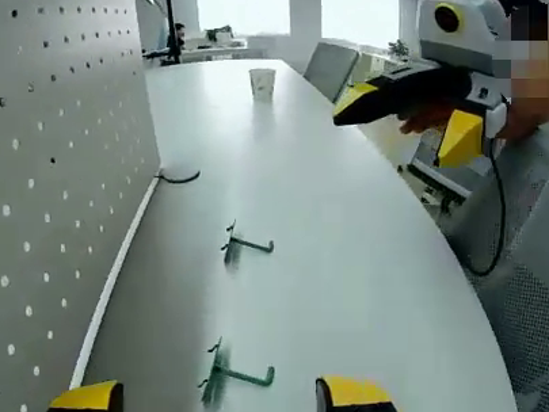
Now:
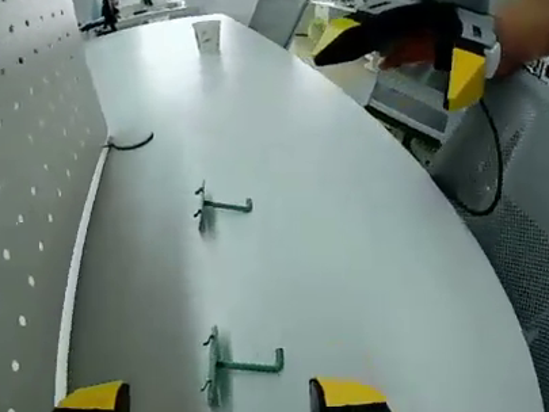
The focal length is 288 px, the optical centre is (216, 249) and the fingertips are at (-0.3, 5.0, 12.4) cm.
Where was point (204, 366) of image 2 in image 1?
[204, 370]
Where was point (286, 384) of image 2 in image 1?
[274, 396]
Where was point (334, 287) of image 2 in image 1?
[333, 324]
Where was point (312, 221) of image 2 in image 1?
[325, 266]
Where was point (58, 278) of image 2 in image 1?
[89, 302]
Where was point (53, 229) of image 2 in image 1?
[91, 259]
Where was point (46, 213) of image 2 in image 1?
[87, 244]
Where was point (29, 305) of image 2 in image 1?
[57, 320]
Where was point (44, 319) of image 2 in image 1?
[68, 333]
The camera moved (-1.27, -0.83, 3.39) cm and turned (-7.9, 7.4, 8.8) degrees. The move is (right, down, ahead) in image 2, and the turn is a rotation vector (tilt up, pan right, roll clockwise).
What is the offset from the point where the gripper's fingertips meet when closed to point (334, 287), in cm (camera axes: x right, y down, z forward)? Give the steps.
Match in image 1: (333, 324)
Lens distortion: too large to triangulate
Depth ≈ 18.1 cm
Right of the camera ≈ 7.9 cm
Down from the camera ≈ 2.6 cm
From the fingertips = (right, down, depth) - fingertips = (7.9, 2.6, 18.1) - (-0.3, 5.0, 12.4) = (8.2, -2.4, 5.7) cm
Between the fingers? no
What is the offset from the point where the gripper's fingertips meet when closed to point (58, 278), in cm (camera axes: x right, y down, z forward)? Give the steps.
Match in image 1: (89, 302)
Lens distortion: too large to triangulate
Depth ≈ 17.7 cm
Right of the camera ≈ -10.9 cm
Down from the camera ≈ 2.0 cm
From the fingertips = (right, down, depth) - fingertips = (-10.9, 2.0, 17.7) - (-0.3, 5.0, 12.4) = (-10.6, -3.0, 5.3) cm
Between the fingers? no
